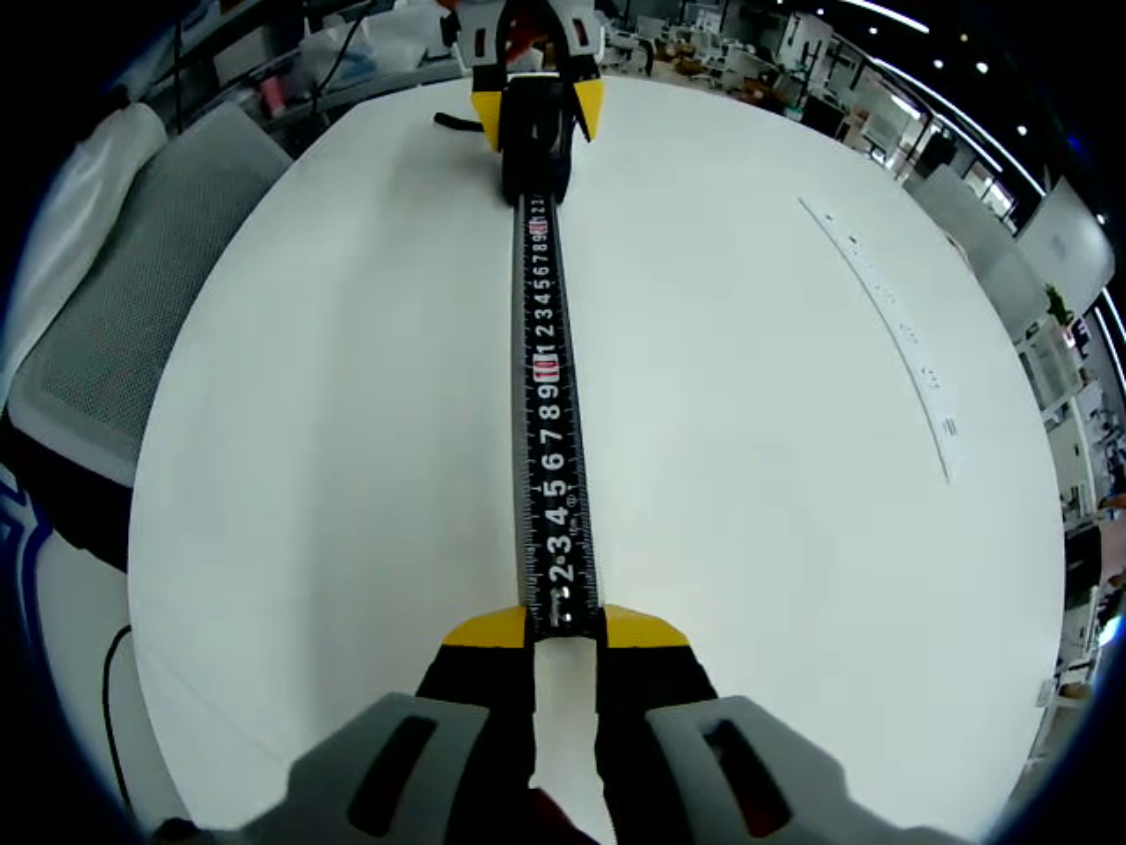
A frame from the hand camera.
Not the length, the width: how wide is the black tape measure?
0.022 m
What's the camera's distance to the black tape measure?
0.124 m
